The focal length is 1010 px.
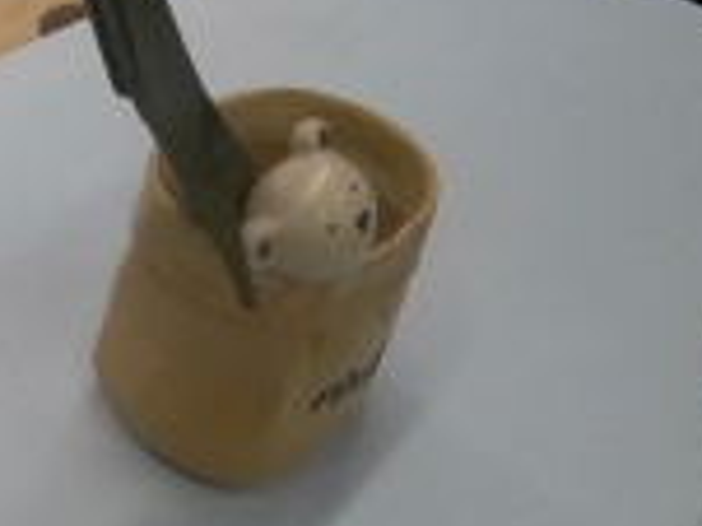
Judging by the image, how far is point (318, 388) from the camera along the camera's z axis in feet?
0.84

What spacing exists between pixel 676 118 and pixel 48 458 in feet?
1.08

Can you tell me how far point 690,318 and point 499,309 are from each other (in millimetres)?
70

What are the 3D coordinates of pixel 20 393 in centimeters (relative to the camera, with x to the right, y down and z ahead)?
(-9.4, 3.7, 27.6)

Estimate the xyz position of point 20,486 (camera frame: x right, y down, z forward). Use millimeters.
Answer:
(-87, 59, 254)

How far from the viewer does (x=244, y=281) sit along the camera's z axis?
0.20 m

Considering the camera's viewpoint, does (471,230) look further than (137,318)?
Yes

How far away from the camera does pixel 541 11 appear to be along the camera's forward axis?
52.5 centimetres

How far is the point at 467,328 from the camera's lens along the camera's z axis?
0.34 m

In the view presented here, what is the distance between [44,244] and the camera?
0.32m

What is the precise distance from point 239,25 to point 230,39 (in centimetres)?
1.3

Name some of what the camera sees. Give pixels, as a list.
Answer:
- small tan cup [258, 323]

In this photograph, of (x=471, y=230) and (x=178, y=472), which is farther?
(x=471, y=230)

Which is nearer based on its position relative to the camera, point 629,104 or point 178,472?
point 178,472

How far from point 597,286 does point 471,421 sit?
9.0cm

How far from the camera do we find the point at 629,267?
1.284 feet

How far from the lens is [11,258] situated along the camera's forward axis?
31.4 centimetres

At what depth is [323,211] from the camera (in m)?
0.21
